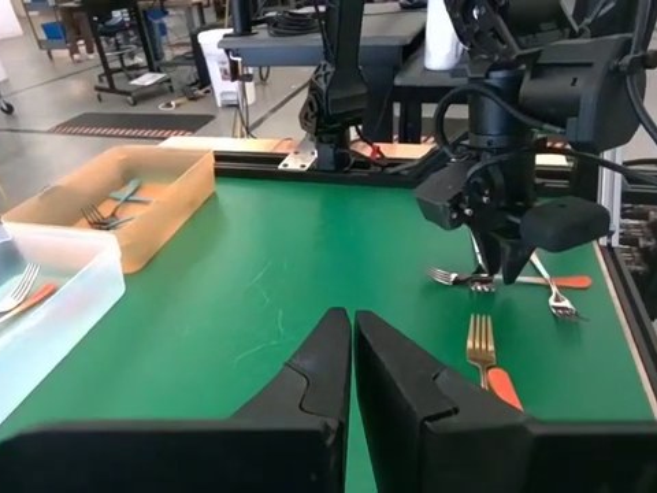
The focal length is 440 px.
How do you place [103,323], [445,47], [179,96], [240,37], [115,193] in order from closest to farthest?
[103,323], [115,193], [445,47], [240,37], [179,96]

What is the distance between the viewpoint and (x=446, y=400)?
63 mm

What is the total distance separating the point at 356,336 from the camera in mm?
92

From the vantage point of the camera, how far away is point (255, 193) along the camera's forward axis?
67.9 cm

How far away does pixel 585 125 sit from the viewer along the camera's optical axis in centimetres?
31.4

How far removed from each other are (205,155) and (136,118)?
3616mm

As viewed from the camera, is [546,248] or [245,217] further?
[245,217]

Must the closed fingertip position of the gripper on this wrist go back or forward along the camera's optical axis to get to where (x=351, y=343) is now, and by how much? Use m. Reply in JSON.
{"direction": "back", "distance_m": 0.024}

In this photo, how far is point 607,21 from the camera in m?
0.497

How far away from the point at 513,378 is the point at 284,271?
0.859ft

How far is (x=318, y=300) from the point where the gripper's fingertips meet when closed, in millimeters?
361

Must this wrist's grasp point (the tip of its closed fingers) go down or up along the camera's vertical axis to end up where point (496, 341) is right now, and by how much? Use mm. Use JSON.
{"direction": "down", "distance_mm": 66}

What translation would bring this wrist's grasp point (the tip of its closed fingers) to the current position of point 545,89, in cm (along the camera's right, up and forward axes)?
(15.4, 13.6, 22.3)

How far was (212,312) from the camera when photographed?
46.4 cm

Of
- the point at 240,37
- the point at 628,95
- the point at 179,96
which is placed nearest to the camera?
the point at 628,95

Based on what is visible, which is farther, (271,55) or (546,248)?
(271,55)

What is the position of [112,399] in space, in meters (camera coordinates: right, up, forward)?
(-0.189, -0.134, 0.377)

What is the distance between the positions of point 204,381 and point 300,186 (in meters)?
0.375

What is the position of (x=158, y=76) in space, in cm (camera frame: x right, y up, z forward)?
(-176.2, 175.8, 450.3)

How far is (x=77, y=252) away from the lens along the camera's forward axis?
50.5 centimetres

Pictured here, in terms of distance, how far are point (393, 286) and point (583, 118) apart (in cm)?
23.8

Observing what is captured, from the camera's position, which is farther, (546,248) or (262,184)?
(262,184)

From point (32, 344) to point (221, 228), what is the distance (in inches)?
10.89

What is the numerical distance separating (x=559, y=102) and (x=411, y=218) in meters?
0.281

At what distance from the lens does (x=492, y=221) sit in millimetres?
403

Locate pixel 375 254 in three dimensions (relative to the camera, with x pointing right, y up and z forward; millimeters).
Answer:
(56, -9, 533)

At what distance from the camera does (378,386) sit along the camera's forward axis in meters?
0.079
